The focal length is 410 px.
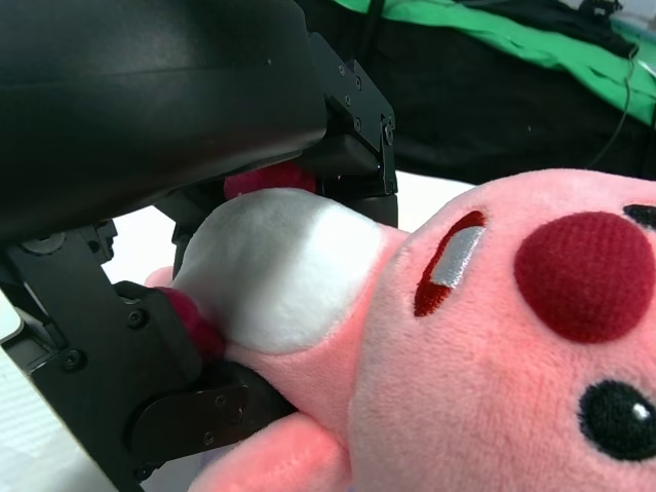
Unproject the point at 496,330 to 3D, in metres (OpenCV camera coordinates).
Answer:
(0.030, 0.015, 0.071)

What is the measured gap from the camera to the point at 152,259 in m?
0.270

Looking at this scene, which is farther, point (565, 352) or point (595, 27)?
point (595, 27)

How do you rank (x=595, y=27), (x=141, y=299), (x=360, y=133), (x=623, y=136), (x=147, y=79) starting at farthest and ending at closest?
(x=595, y=27) > (x=623, y=136) > (x=360, y=133) > (x=141, y=299) > (x=147, y=79)

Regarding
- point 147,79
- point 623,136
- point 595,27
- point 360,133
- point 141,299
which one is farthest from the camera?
point 595,27

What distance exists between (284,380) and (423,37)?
68.5 centimetres

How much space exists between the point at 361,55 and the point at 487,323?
67.6 centimetres

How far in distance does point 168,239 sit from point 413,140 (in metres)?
0.549

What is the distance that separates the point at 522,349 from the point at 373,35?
68.6 cm

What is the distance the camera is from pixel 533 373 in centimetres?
6.5

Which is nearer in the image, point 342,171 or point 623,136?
point 342,171

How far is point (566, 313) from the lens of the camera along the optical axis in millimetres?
64

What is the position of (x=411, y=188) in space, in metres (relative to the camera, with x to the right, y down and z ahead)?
(0.087, -0.060, 0.425)

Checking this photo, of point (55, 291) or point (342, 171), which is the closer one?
point (55, 291)

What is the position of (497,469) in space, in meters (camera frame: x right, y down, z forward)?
(0.028, 0.037, 0.066)

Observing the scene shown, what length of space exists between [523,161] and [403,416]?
71.9 centimetres

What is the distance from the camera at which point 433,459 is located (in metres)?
0.072

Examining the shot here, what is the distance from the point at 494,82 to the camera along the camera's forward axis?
654 mm

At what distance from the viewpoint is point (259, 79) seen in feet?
0.239

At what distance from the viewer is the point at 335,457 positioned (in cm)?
9.1

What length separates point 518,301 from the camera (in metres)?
0.071

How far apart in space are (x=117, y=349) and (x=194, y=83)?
0.053m

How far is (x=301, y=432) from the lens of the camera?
0.310ft
